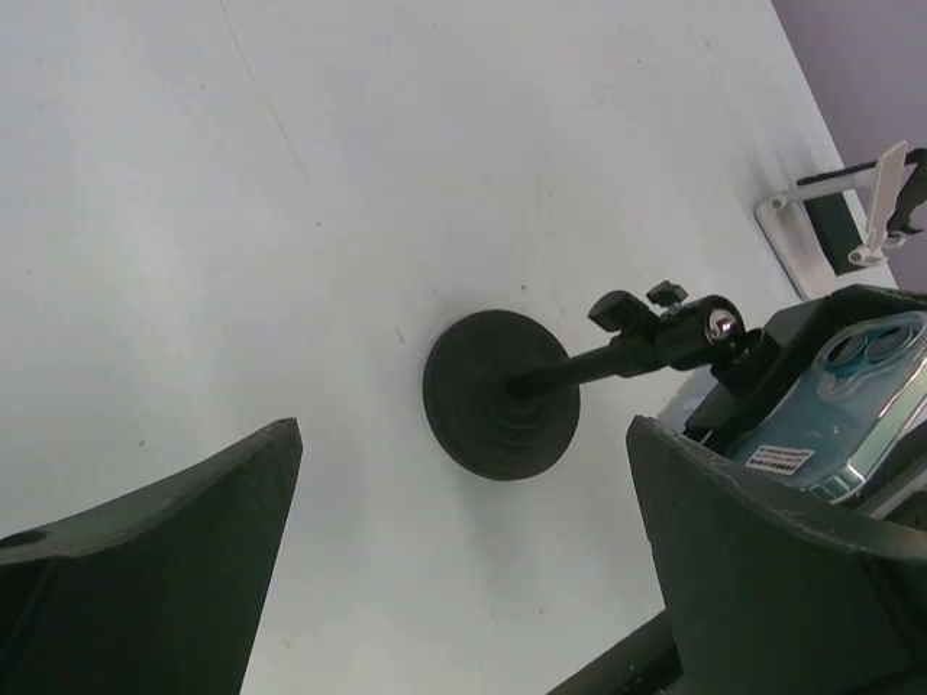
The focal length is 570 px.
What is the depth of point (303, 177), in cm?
35.4
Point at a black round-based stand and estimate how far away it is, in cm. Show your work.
Pixel: (500, 435)
Opposite edges: (472, 315), (529, 477)
Size in the image = √((529 − 472)² + (477 − 315)²) = 172 px
Real size ≈ 11.2 cm
Distance from the camera = focal length × real size / size in the image = 570 × 11.2 / 172 = 37.1 cm
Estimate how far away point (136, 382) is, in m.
0.284
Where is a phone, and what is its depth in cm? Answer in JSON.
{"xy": [829, 435], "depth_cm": 17.6}
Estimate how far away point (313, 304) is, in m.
0.337
